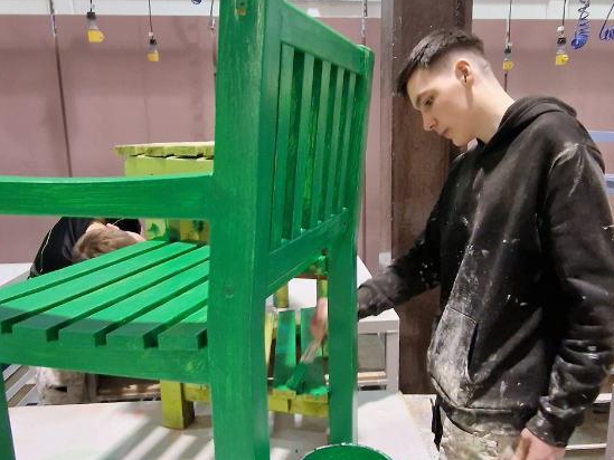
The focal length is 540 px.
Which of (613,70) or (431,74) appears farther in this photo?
(613,70)

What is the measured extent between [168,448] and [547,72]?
8.97ft

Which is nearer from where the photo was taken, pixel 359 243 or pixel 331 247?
pixel 331 247

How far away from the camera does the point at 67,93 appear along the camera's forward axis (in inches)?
111

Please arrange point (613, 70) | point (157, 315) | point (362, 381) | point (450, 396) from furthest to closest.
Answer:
1. point (613, 70)
2. point (362, 381)
3. point (450, 396)
4. point (157, 315)

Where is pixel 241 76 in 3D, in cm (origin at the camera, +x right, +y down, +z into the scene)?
(-6, -15, 54)

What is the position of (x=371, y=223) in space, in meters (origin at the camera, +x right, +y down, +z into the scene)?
(0.34, -0.03, 2.83)

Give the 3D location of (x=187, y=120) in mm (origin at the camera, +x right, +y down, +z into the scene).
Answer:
(-602, -554, 2832)

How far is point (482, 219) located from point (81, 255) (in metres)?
1.42

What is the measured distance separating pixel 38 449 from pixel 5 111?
2.21 m

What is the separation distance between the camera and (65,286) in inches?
32.8

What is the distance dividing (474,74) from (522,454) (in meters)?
0.72

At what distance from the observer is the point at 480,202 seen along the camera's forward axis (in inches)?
38.7

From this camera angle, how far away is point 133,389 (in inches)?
79.7

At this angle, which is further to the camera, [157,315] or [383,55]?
[383,55]

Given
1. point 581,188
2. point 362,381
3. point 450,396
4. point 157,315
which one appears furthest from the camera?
point 362,381

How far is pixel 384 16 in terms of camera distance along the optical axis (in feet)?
6.01

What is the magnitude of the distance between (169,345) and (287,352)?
68 cm

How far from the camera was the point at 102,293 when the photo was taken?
79 centimetres

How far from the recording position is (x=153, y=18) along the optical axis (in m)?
2.72

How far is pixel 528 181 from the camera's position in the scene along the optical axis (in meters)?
0.92

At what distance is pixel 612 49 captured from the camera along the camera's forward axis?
287 cm

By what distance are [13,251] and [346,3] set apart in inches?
87.7
